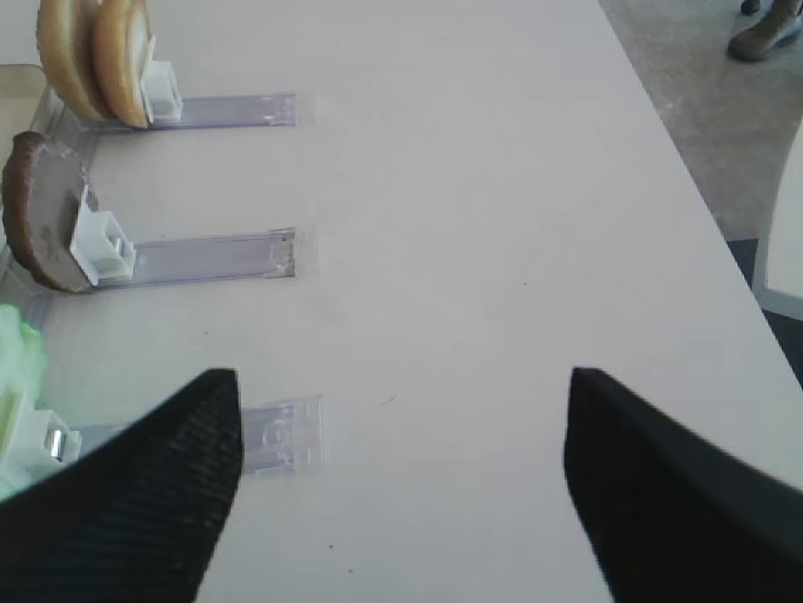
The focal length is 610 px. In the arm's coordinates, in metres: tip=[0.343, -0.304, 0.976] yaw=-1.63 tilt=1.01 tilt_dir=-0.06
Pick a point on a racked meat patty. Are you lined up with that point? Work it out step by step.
Racked meat patty: pixel (37, 233)
Going straight down, the gripper lands at: (402, 593)
Error right in the picture ≈ -0.187 m
Error up in the picture ≈ 0.155 m
Picture right, in the arm's axes = (cos(yaw), sin(yaw)) = (cos(-1.63), sin(-1.63)) = (-0.059, -0.998)
Picture up, in the arm's axes = (-sin(yaw), cos(yaw)) = (0.998, -0.059)
Move = error right × picture right + error up × picture up = -0.187 × (-0.059, -0.998) + 0.155 × (0.998, -0.059) = (0.166, 0.177) m
Target = tip + move = (0.343, -0.304) + (0.166, 0.177) = (0.509, -0.127) m
Length of the move = √(0.166² + 0.177²) = 0.243 m
Lined up (within 0.02 m)? 0.243 ≥ 0.02, so no
